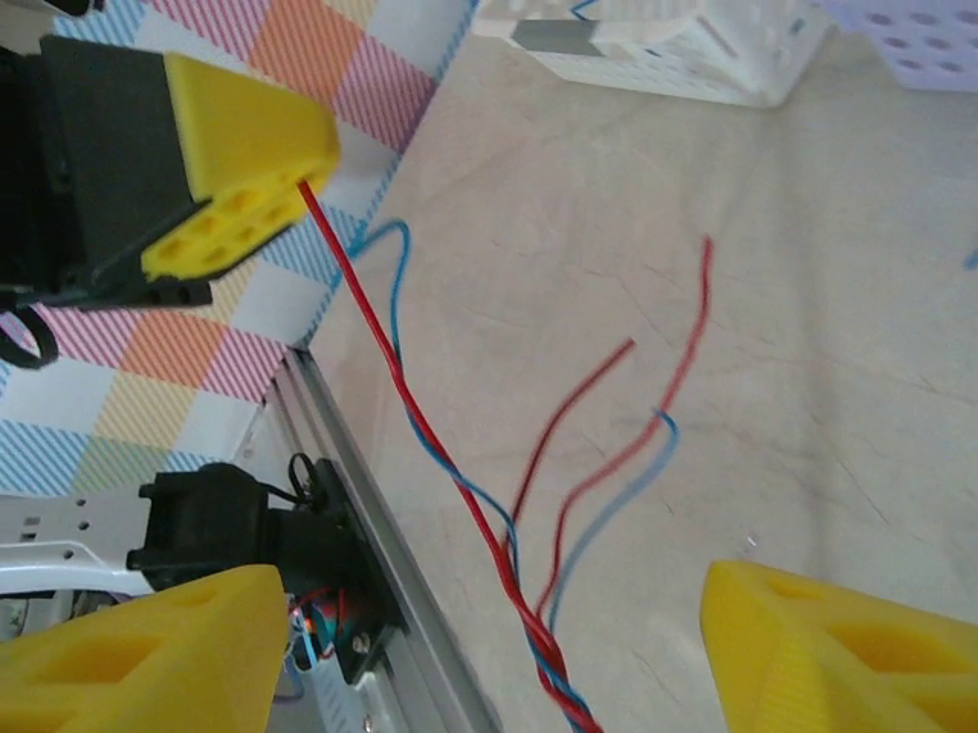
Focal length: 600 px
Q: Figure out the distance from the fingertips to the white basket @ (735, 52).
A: 26.5 cm
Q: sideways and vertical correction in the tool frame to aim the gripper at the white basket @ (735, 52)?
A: 10.8 cm right; 8.2 cm up
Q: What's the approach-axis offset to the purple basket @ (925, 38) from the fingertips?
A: 16.7 cm
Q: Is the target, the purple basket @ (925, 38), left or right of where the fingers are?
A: Right
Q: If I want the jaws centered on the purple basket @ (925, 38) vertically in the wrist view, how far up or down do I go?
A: 8.4 cm up
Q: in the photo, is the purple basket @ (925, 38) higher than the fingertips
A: Yes
